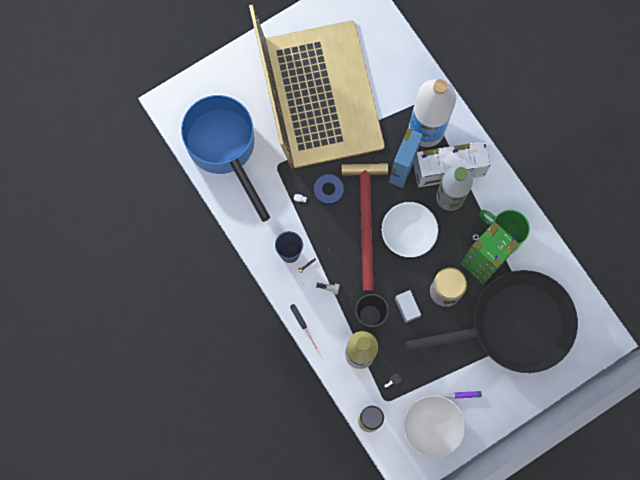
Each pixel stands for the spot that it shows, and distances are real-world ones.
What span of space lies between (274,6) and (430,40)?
49.8 centimetres

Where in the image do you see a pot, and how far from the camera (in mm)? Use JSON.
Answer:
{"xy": [222, 140], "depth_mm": 2719}

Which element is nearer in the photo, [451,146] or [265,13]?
[451,146]

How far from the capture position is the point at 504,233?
8.070 ft

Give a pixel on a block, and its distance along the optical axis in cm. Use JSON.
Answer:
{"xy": [407, 306], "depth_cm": 259.8}

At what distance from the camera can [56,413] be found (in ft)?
10.63

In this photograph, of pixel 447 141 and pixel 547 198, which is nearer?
pixel 447 141

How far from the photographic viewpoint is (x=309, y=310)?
263.6 centimetres

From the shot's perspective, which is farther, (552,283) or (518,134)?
(518,134)

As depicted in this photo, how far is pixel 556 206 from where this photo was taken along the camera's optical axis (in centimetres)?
337.7

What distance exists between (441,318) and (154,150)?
3.922ft

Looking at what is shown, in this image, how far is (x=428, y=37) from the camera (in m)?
3.49

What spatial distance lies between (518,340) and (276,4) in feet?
4.75

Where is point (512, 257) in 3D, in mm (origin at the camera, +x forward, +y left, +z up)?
(2665, -457, -42)

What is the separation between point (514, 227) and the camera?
2.68 m

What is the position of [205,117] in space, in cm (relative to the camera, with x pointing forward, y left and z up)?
(273.1, 27.8, 29.8)

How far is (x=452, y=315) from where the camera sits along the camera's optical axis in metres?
2.63

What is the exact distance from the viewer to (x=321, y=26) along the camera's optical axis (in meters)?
2.77

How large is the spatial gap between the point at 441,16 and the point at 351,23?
806mm
